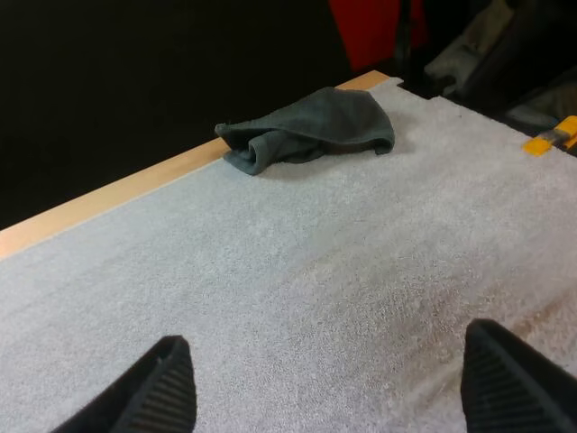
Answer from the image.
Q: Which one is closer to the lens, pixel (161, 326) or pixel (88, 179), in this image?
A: Checking pixel (161, 326) against pixel (88, 179), the one with less depth is pixel (161, 326).
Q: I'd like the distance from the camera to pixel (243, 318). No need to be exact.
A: Looking through the camera, pixel (243, 318) is about 0.54 meters away.
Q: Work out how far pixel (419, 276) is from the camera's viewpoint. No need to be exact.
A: Along the camera's viewing axis, pixel (419, 276) is 0.57 meters out.
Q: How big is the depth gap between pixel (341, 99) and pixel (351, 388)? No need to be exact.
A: From the camera, pixel (341, 99) is more distant than pixel (351, 388) by 0.27 meters.
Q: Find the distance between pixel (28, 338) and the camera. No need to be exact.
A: The camera is separated from pixel (28, 338) by 0.53 meters.
